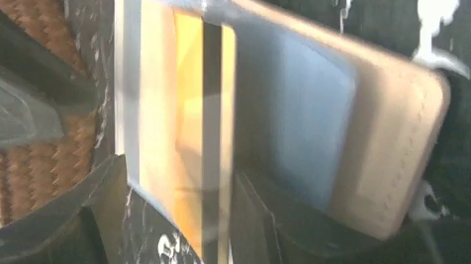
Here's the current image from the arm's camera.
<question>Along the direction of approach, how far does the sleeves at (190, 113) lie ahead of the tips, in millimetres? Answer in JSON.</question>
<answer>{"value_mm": 8}</answer>
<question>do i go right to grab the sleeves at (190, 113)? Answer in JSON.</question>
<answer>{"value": true}</answer>
